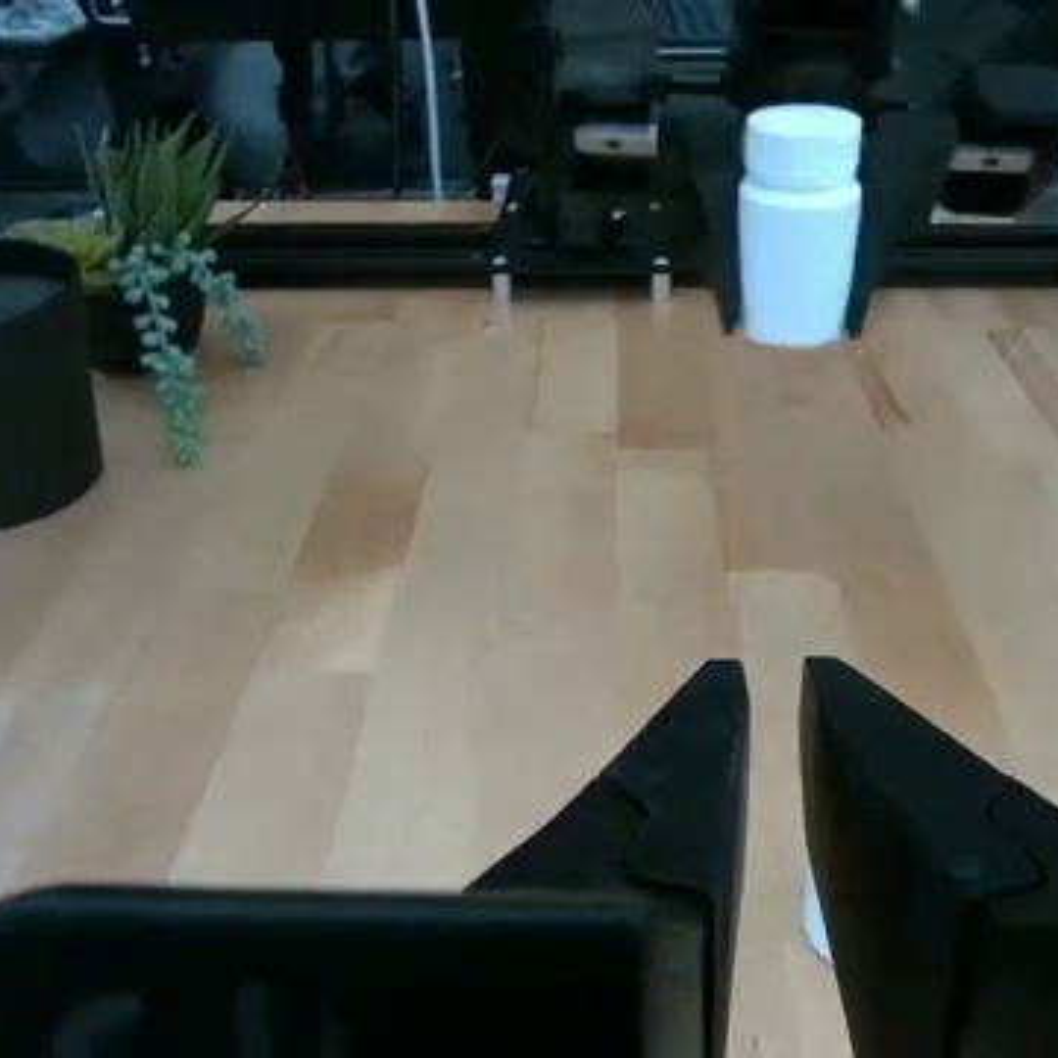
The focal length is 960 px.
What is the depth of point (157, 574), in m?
0.400
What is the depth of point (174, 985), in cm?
3.6
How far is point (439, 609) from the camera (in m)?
0.387
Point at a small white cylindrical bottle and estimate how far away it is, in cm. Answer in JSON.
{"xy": [803, 136], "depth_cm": 28.6}
